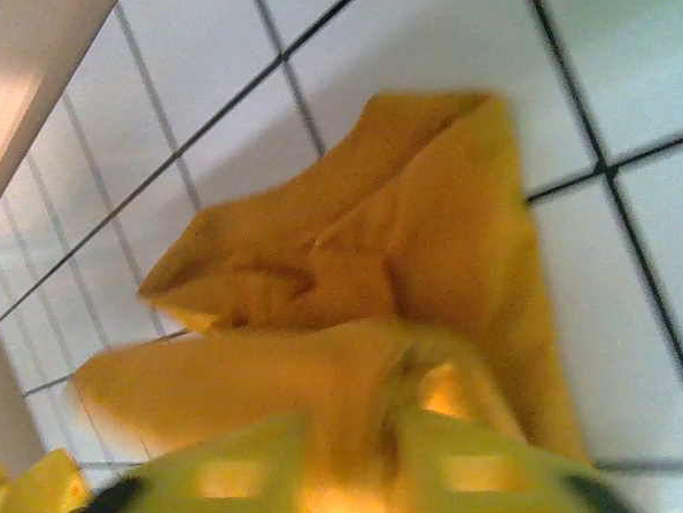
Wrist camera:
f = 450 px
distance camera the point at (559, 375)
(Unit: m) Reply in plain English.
Estimated at 0.16 m.
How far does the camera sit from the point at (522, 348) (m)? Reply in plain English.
Somewhere near 0.16 m.
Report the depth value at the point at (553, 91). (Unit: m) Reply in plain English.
It's 0.14 m away.
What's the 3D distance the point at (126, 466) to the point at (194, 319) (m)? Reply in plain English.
Straight line: 0.28 m.
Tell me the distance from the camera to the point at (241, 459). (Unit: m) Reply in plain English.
Depth: 0.07 m.
